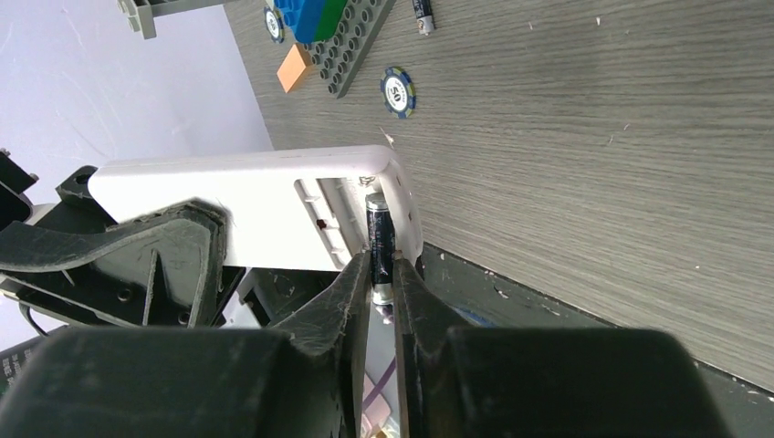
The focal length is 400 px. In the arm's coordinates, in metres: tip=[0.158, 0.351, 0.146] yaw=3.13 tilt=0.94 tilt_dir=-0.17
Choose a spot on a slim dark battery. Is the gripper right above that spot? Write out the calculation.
Slim dark battery: at (377, 212)
Spot straight below the gripper: (584, 151)
Offset right in the picture ≈ 0.000 m
Offset up in the picture ≈ 0.027 m (measured parallel to the ground, though from here the point appears below the landing spot)
Picture right, in the arm's axes = (cos(yaw), sin(yaw)) = (cos(3.13), sin(3.13)) = (-1.000, 0.012)
Picture up, in the arm's axes = (-sin(yaw), cos(yaw)) = (-0.012, -1.000)
Move = offset right × picture right + offset up × picture up = 0.000 × (-1.000, 0.012) + 0.027 × (-0.012, -1.000) = (0.000, -0.027) m
Goal = tip + move = (0.158, 0.351) + (0.000, -0.027) = (0.158, 0.324) m
Distance to move = √(0.000² + (-0.027)²) = 0.027 m
Lined up (within 0.02 m)? 0.027 ≥ 0.02, so no
